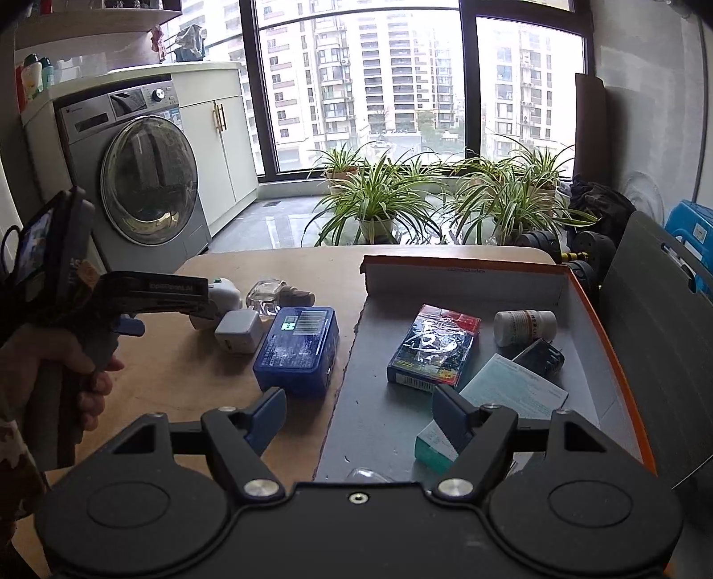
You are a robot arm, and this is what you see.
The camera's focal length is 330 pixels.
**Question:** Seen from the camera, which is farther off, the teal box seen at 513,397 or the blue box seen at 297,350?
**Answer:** It would be the blue box.

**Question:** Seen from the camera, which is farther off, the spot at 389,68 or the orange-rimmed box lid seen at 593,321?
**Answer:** It would be the spot at 389,68.

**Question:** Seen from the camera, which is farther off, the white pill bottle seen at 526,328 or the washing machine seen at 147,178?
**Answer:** It would be the washing machine.

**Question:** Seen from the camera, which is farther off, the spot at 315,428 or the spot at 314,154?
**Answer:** It would be the spot at 314,154.

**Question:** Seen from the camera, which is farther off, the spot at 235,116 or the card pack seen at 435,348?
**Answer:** It would be the spot at 235,116.

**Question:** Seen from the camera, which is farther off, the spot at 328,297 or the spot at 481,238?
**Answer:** It would be the spot at 481,238.

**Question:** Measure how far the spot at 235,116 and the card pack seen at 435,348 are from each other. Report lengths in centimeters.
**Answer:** 189.6 centimetres

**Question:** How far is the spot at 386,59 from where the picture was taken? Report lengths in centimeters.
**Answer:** The depth is 140.7 centimetres.

